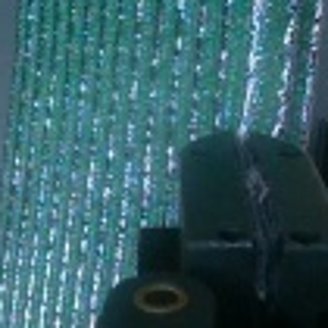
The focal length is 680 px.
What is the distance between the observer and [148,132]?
5.42 inches

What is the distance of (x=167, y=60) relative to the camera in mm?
133

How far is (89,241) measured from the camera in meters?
0.15

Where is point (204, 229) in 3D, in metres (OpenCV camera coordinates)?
(0.005, 0.008, 0.082)

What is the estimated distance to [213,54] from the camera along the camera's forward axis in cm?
12.3

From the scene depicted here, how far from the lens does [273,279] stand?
79 mm

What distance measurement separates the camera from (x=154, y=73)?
136mm

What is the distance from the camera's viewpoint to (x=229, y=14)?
120 millimetres

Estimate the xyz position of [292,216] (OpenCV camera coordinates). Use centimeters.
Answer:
(1.6, 0.6, 8.3)

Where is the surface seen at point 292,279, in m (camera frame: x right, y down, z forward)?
(0.015, 0.013, 0.078)

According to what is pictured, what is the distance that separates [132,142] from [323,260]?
0.230 feet

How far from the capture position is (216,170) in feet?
0.32

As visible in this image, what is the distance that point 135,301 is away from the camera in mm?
73
